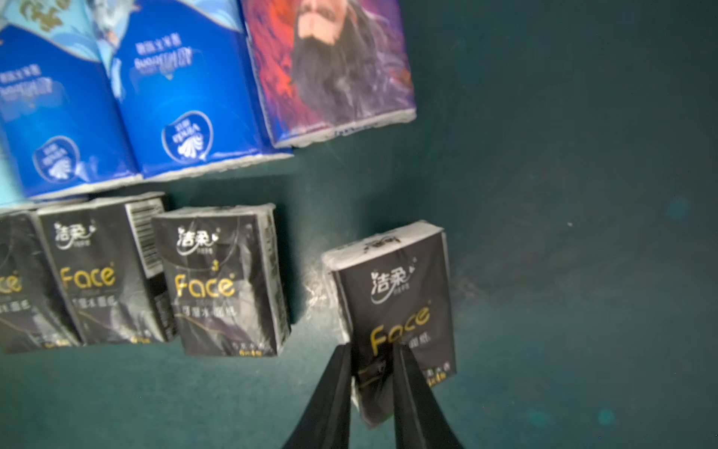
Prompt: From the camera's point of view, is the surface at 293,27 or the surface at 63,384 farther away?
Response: The surface at 63,384.

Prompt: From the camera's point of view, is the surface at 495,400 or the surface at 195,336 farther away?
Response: The surface at 495,400.

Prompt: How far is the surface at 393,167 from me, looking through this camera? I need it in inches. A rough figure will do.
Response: Approximately 5 in.

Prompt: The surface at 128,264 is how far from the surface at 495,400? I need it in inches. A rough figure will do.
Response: Approximately 7 in.

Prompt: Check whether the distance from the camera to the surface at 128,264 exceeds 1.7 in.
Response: Yes.

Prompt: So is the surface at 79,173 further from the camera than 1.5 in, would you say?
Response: Yes.

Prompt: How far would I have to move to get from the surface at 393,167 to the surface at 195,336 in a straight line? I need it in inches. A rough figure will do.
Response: Approximately 4 in.

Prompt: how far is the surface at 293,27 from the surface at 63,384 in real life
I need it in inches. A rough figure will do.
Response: Approximately 9 in.

